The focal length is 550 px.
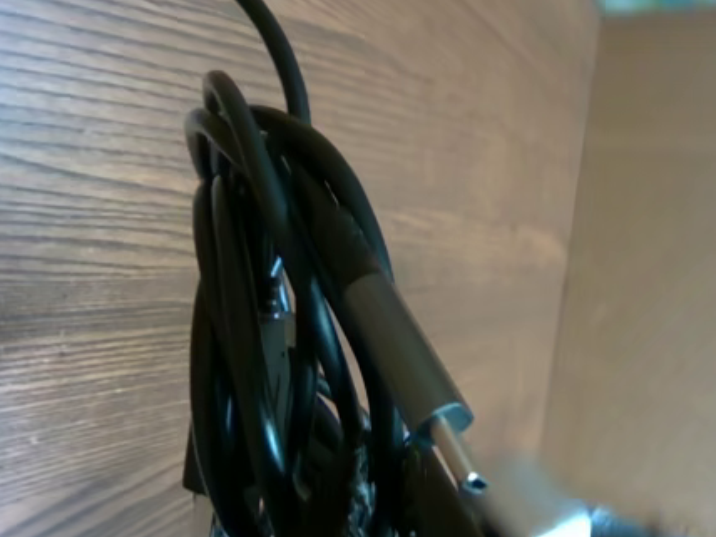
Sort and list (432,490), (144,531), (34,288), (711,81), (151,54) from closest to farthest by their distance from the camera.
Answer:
(432,490), (34,288), (151,54), (144,531), (711,81)

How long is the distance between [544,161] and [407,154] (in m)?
0.348

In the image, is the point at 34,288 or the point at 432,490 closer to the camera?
the point at 432,490

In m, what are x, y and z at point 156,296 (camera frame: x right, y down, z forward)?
(-0.108, 0.015, 0.300)

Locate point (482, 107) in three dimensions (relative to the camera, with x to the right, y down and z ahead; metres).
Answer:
(0.133, -0.170, 0.568)

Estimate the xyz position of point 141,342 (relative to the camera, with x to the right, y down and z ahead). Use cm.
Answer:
(-11.5, 3.9, 29.7)

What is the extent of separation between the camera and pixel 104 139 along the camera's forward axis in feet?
0.874

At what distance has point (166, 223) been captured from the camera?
298 millimetres

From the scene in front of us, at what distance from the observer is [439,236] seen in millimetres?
535

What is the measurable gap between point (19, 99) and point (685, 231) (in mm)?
836

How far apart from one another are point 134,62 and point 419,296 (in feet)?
1.075

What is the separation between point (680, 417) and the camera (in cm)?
78.6

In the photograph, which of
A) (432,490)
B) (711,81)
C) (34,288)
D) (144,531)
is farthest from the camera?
(711,81)

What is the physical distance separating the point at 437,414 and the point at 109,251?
0.798 ft

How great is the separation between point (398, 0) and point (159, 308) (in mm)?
301

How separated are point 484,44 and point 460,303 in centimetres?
27.4

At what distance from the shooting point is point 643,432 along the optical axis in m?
0.817

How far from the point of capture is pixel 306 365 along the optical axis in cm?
9.5

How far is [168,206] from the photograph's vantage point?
29.8 cm

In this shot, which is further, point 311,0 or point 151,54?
point 311,0

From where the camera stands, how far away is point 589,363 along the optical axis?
865 millimetres

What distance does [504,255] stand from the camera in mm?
669

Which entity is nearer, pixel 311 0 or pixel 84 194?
pixel 84 194
